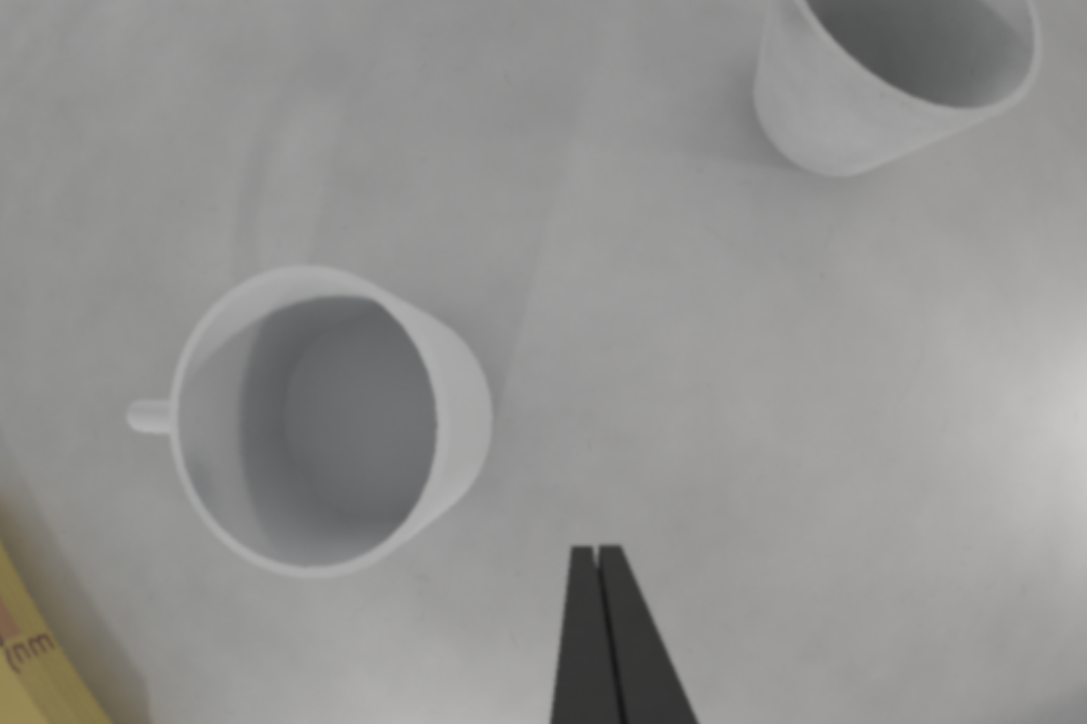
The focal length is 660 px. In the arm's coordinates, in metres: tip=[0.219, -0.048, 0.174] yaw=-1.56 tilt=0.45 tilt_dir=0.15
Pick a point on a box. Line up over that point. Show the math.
Box: pixel (11, 672)
Spot straight below the gripper: (589, 483)
Error right in the picture ~ -0.258 m
Error up in the picture ~ -0.099 m
Picture right, in the arm's axes = (cos(yaw), sin(yaw)) = (cos(-1.56), sin(-1.56)) = (0.011, -1.000)
Picture up, in the arm's axes = (-sin(yaw), cos(yaw)) = (1.000, 0.011)
Move = error right * picture right + error up * picture up = -0.258 * (0.011, -1.000) + (-0.099) * (1.000, 0.011) = (-0.102, 0.257) m
Goal = tip + move = (0.219, -0.048) + (-0.102, 0.257) = (0.117, 0.209) m
Distance to move = sqrt((-0.102)**2 + 0.257**2) = 0.277 m
Lined up to begin with (within 0.02 m)? 0.277 >= 0.02, so no
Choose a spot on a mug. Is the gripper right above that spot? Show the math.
Mug: pixel (321, 420)
Spot straight below the gripper: (589, 483)
Error right in the picture ~ -0.100 m
Error up in the picture ~ 0.023 m
Picture right, in the arm's axes = (cos(yaw), sin(yaw)) = (cos(-1.56), sin(-1.56)) = (0.011, -1.000)
Picture up, in the arm's axes = (-sin(yaw), cos(yaw)) = (1.000, 0.011)
Move = error right * picture right + error up * picture up = -0.100 * (0.011, -1.000) + 0.023 * (1.000, 0.011) = (0.022, 0.100) m
Goal = tip + move = (0.219, -0.048) + (0.022, 0.100) = (0.241, 0.052) m
Distance to move = sqrt(0.022**2 + 0.100**2) = 0.102 m
Lined up (within 0.02 m)? 0.102 >= 0.02, so no
